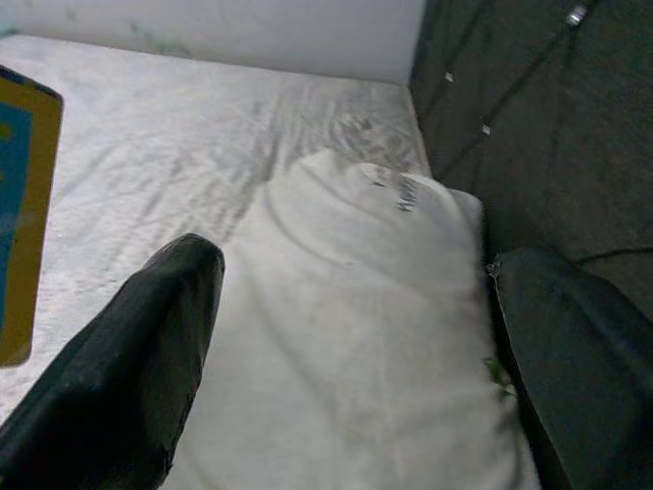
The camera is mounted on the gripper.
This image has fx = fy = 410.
the surface at column 151, row 272 camera distance	7.5 cm
Euclidean the surface at column 151, row 272–the surface at column 142, row 115	96.7 cm
camera depth of the surface at column 259, row 353	31.6 cm
3D dist the surface at column 259, row 353 to the surface at column 362, row 205	22.0 cm
sensor-to-surface at column 394, row 457 distance	26.4 cm
